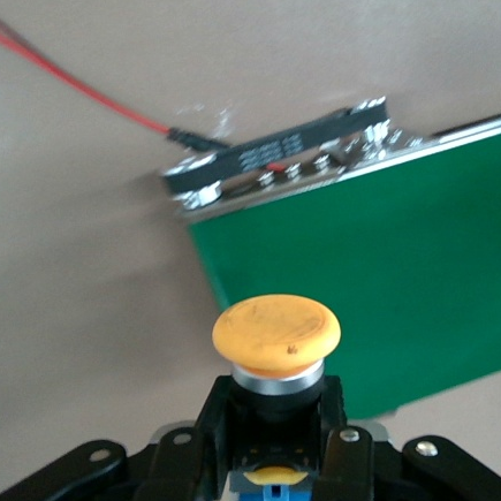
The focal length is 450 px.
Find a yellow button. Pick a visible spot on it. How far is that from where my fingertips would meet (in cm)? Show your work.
Where the fingertips would meet: pixel (278, 401), depth ≈ 16.4 cm
Yellow button: pixel (273, 336), depth ≈ 13.0 cm
Forward = object depth − fingertip depth = 13.0 − 16.4 = -3.4 cm
Right of the fingertips ≈ 0.1 cm
Down from the fingertips ≈ -3.2 cm
Total distance = √(forward² + right² + down²) = √((-3.4)² + 0.1² + (-3.2)²) = 4.7 cm
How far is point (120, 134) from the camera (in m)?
0.256
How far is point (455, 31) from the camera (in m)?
0.271
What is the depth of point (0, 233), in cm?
26.3
